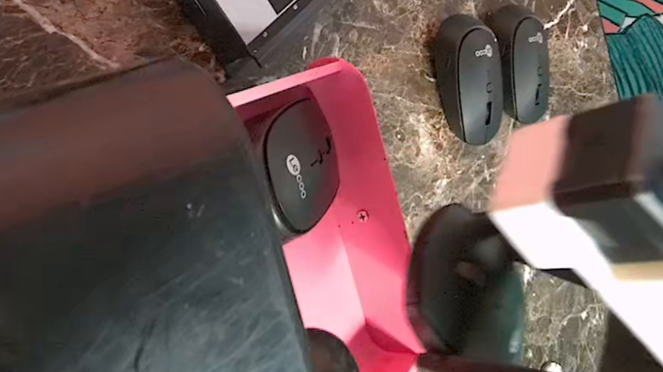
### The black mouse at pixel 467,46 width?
54 mm

